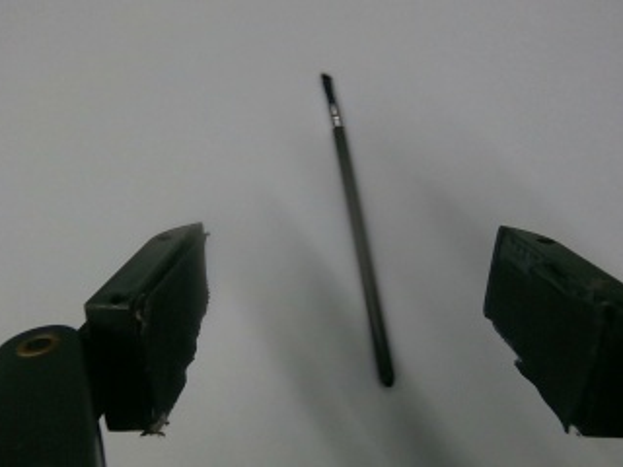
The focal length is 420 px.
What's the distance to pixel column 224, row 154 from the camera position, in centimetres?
19.9

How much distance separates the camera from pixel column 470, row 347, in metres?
0.159

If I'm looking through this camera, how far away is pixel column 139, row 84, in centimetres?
21.9

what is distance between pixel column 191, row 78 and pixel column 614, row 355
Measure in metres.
0.212

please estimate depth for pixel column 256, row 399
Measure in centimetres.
15.6

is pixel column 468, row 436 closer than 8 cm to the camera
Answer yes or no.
No

